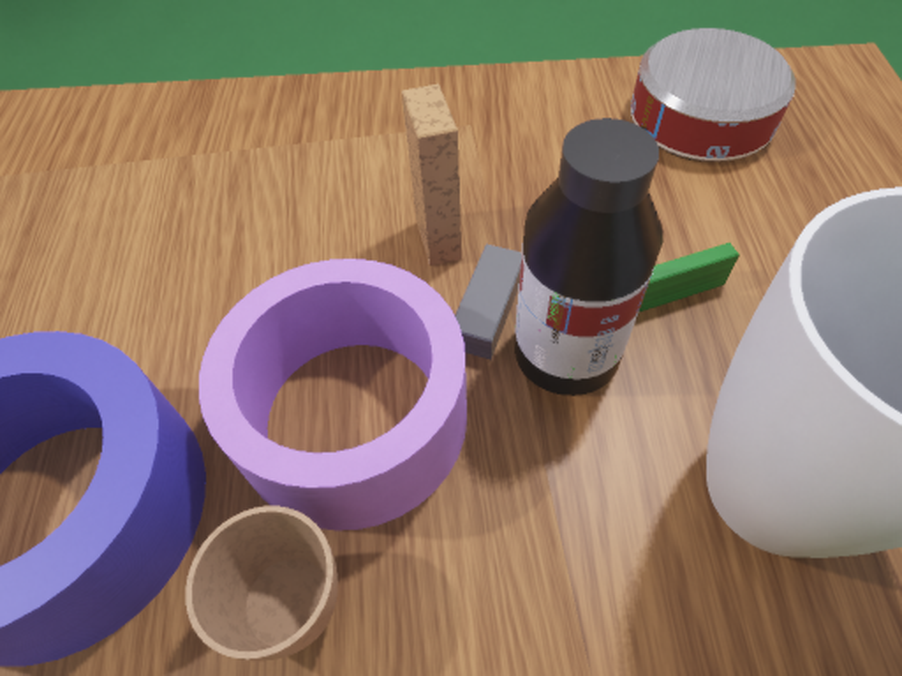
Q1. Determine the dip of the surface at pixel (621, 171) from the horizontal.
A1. 1°.

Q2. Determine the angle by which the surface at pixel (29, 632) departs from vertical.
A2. 0°.

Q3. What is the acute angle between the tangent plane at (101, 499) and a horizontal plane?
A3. 0°.

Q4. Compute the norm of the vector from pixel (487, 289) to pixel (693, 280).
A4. 9.8 centimeters.

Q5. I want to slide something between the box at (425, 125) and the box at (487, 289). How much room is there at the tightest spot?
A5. 1.3 centimeters.

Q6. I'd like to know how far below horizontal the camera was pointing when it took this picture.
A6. 56°.

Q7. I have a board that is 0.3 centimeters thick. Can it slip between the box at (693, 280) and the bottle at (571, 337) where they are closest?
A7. Yes.

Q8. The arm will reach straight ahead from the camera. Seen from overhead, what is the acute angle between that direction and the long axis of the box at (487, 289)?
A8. 23°.

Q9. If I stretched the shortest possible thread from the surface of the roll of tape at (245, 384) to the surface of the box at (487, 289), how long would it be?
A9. 0.5 centimeters.

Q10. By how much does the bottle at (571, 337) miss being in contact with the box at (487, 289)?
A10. 0.7 centimeters.

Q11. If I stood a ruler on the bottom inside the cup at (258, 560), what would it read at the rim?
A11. 3.6 centimeters.

